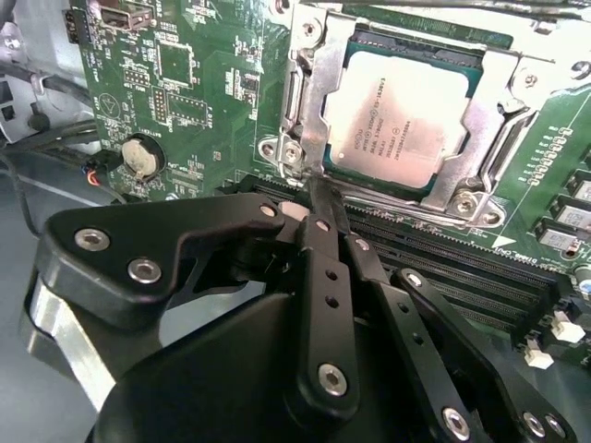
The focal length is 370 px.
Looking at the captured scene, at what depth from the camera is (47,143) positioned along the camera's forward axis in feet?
0.716

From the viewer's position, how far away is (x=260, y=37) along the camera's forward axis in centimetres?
13.5

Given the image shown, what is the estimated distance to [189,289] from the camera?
96 millimetres

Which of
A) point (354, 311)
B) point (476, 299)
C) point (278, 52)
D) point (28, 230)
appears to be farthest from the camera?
point (28, 230)

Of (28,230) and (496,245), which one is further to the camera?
(28,230)

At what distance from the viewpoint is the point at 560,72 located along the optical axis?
0.108 metres

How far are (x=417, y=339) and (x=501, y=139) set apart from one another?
0.253 feet

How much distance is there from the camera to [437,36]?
0.366 ft

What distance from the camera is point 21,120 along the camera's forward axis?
0.215 metres

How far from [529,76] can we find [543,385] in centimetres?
13.6

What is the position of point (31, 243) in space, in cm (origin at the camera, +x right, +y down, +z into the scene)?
(-13.8, 1.2, 19.0)

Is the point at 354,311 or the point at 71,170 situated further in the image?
the point at 71,170

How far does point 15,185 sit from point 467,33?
24.0 centimetres

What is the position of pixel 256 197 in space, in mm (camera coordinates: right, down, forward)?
(-12, -7, 118)

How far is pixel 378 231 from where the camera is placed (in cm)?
16.2

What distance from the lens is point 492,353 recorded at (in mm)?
96

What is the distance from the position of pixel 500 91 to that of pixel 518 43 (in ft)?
0.045
